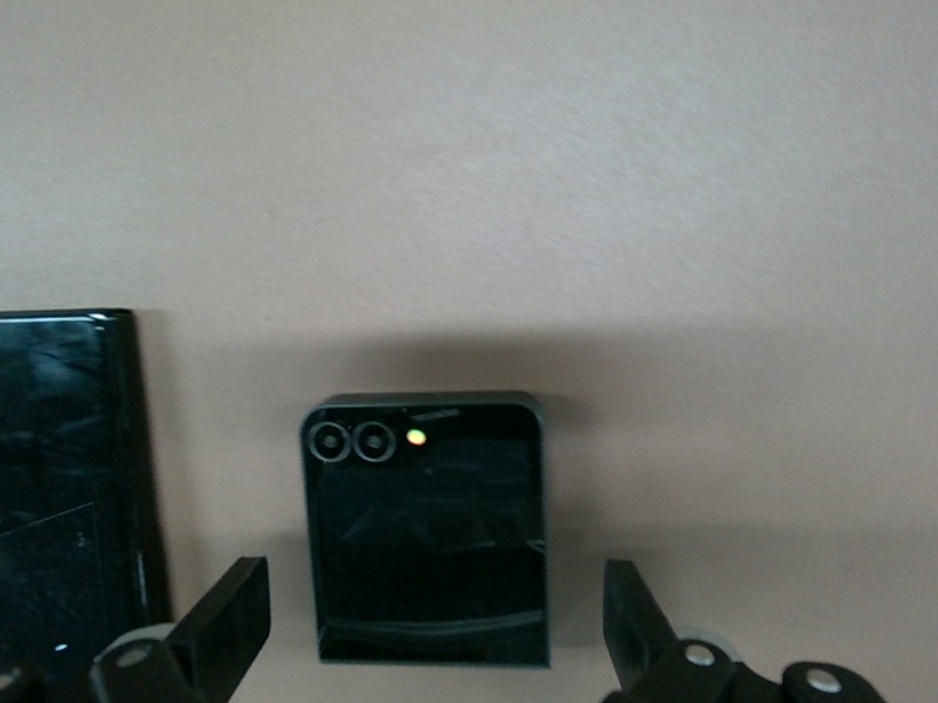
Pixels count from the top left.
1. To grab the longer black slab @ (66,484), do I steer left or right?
Left
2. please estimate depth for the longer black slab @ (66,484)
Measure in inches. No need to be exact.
7 inches
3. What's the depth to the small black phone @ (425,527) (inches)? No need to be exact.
6 inches
